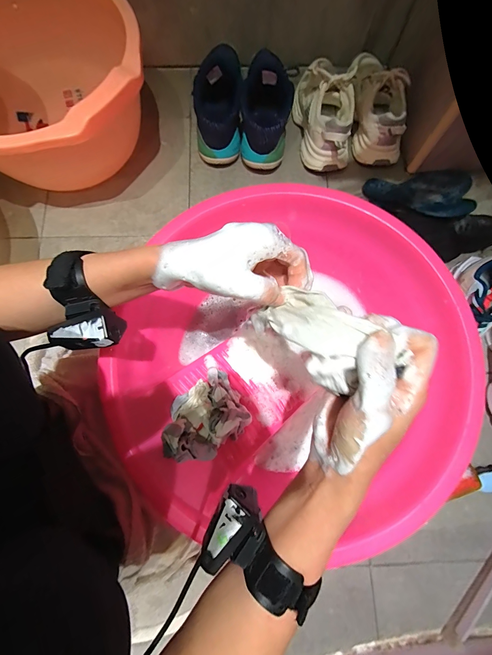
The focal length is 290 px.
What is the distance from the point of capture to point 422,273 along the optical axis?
0.428 meters

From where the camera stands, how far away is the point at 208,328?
0.538m

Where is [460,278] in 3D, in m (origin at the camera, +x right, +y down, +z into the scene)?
(0.394, -0.090, 0.534)

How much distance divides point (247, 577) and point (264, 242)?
280mm

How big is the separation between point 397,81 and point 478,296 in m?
0.461

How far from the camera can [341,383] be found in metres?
0.240

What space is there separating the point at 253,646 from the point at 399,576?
0.387m

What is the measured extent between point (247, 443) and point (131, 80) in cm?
57.9

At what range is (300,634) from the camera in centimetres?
44.3

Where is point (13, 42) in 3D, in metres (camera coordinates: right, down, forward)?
(-0.450, -0.553, 0.563)

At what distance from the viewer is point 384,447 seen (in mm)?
213

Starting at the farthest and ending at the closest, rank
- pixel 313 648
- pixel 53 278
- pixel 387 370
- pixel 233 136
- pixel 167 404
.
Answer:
pixel 233 136 → pixel 313 648 → pixel 167 404 → pixel 53 278 → pixel 387 370

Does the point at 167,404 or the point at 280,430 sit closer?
the point at 167,404

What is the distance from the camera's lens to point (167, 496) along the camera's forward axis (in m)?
0.343

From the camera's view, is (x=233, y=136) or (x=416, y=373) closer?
(x=416, y=373)

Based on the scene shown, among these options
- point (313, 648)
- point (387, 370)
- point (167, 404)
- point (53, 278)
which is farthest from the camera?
point (313, 648)

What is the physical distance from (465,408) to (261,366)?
0.272 m

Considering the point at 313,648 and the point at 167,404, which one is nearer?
the point at 167,404

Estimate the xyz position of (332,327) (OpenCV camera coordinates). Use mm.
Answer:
(69, 0, 233)

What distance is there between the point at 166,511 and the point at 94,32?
882 mm

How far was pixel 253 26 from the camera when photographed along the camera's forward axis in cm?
63.4

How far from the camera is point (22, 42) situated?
56.9 centimetres

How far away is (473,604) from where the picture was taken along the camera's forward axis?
0.445 meters
